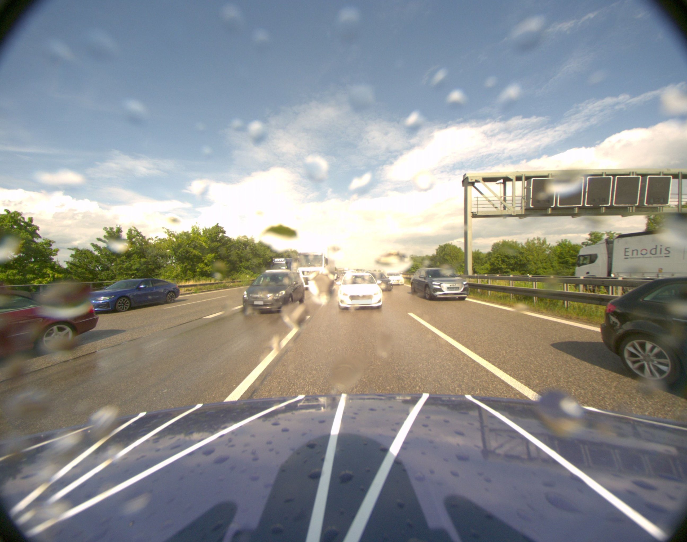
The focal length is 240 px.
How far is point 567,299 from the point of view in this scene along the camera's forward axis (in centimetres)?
753

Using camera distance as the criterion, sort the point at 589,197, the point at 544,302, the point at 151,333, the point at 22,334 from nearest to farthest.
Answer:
the point at 22,334 < the point at 151,333 < the point at 544,302 < the point at 589,197

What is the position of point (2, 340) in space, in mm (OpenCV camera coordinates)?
(-6052, 1187, 4268)

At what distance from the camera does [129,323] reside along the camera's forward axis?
861cm

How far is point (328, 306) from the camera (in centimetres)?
1142

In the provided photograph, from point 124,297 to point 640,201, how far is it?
29639mm

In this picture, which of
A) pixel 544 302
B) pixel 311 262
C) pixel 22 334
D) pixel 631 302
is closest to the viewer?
pixel 631 302

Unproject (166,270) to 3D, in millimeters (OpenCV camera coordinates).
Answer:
(-18972, -390, 25726)

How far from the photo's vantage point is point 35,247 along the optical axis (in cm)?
1659

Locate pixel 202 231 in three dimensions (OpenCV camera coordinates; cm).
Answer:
(-2041, -602, 3446)

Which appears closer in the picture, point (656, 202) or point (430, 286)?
point (430, 286)

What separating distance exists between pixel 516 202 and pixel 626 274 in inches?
355

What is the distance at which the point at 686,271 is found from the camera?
43.5 ft

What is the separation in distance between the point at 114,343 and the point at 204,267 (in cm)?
2806

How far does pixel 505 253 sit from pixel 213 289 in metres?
52.9

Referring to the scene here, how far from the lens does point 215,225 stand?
112 feet

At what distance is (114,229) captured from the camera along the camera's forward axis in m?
24.2

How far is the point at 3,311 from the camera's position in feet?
15.9

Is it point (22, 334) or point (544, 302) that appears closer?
point (22, 334)

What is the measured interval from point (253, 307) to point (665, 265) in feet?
75.0

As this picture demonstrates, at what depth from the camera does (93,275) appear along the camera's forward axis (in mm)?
23827

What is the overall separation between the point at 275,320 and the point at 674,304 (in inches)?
343

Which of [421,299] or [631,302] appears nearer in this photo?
[631,302]
